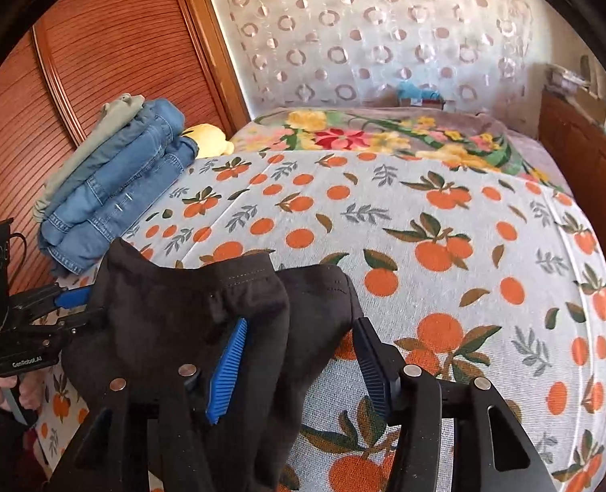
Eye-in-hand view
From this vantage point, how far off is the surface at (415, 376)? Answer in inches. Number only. 2.6
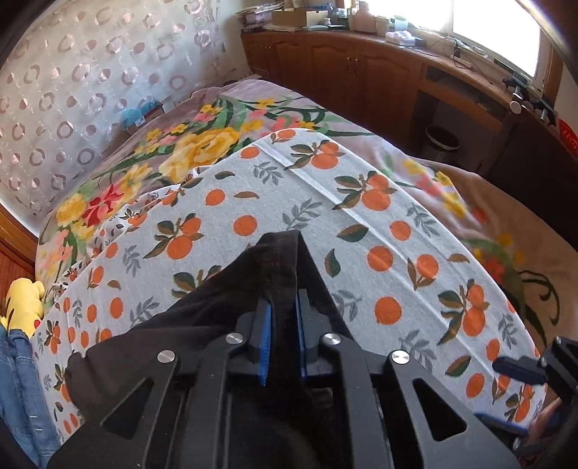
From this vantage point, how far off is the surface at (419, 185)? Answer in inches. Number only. 19.9
